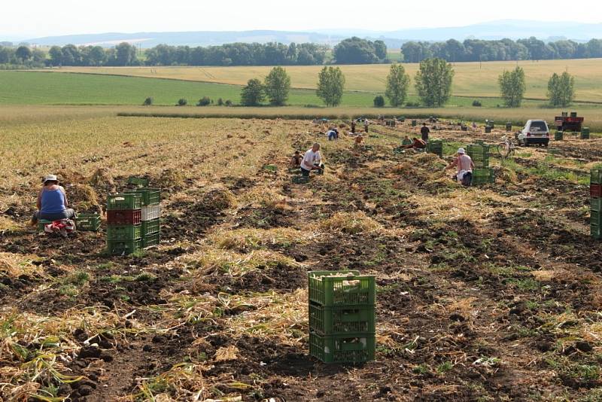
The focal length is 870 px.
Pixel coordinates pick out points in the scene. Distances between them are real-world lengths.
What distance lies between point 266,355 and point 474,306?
3632mm

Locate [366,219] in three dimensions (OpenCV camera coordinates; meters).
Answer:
(1.45, 0.41, 19.31)

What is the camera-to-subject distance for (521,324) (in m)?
10.8

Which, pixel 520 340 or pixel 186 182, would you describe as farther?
pixel 186 182

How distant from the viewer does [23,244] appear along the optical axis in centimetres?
1630

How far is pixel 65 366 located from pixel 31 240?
8453 millimetres

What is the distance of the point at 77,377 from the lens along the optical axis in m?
8.48

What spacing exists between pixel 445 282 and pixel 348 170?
1962 centimetres

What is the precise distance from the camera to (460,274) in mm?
13859

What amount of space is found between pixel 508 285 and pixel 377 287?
1.97m

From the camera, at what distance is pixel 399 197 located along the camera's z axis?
78.9 ft

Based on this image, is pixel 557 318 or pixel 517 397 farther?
pixel 557 318

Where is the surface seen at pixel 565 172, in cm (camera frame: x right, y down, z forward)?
(950, -104, 3108)

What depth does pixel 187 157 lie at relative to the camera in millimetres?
37531

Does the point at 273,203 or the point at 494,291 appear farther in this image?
the point at 273,203

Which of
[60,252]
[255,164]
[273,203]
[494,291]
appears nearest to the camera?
[494,291]

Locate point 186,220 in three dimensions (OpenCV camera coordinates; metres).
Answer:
(-2.60, 0.45, 19.59)

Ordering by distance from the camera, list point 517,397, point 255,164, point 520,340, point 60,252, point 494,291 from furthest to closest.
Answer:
1. point 255,164
2. point 60,252
3. point 494,291
4. point 520,340
5. point 517,397

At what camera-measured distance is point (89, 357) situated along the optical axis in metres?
9.30

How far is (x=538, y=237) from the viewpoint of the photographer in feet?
56.5

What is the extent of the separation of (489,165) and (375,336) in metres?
25.1

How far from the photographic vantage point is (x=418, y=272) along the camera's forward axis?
14211mm

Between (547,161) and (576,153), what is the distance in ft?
21.1
